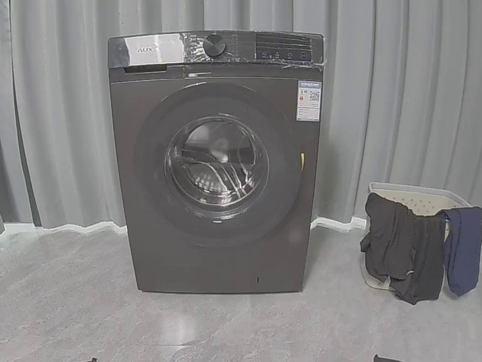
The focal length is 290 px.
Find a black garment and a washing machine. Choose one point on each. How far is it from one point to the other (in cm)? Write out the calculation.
Black garment: pixel (402, 247), depth ≈ 86.4 cm
Washing machine: pixel (216, 112), depth ≈ 76.6 cm
Gap across the image ≈ 71.5 cm
Depth gap = 86.4 − 76.6 = 9.8 cm
Straight-line distance = √(gap across the image² + depth gap²) = √(71.5² + 9.8²) = 72.2 cm
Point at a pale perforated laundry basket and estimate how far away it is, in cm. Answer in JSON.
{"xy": [425, 202], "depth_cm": 106.3}
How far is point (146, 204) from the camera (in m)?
0.853
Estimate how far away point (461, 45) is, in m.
1.118
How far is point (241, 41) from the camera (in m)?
0.684
